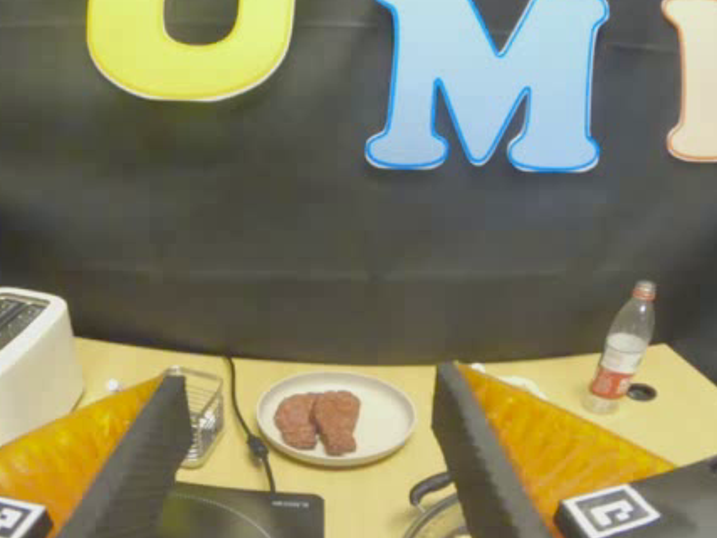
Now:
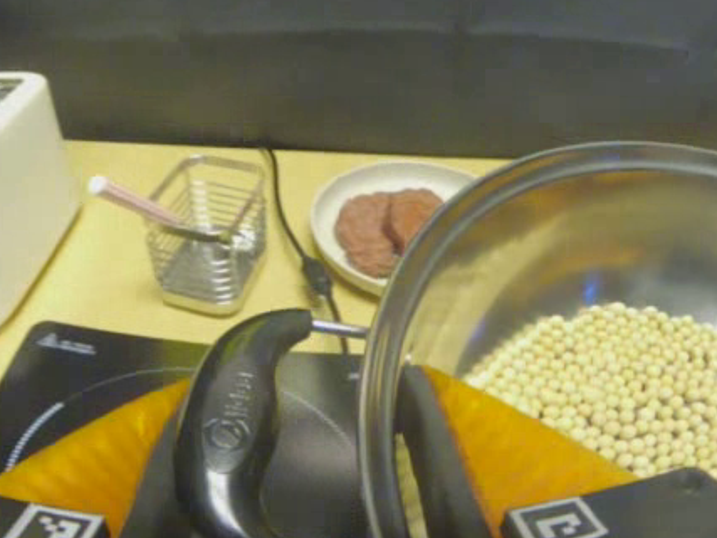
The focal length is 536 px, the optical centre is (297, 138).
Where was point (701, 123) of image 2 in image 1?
[576, 327]
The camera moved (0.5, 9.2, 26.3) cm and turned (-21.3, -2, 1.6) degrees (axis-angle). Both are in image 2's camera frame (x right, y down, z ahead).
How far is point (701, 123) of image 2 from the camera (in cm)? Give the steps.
In image 1: (576, 327)
Lens distortion: too large to triangulate
Depth by eye ≈ 51.5 cm
